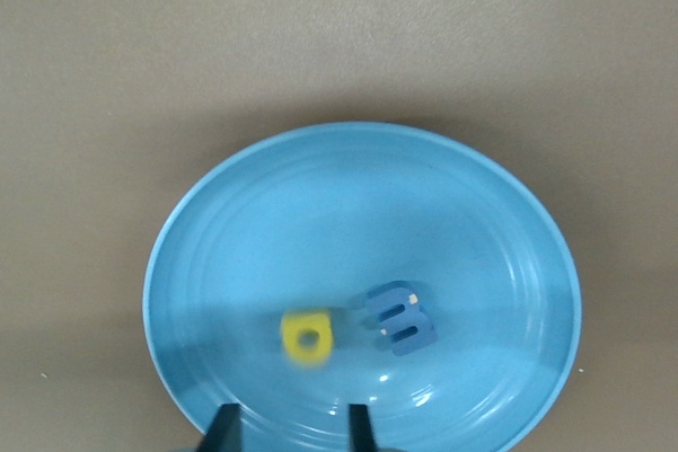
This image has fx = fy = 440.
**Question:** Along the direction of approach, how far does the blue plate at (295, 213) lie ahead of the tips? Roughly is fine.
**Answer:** The blue plate at (295, 213) is 4cm ahead.

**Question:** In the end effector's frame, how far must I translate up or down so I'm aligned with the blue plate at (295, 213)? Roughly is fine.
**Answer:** You'd move 8cm up.

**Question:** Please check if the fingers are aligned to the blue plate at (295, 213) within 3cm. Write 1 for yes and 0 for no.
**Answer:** 0

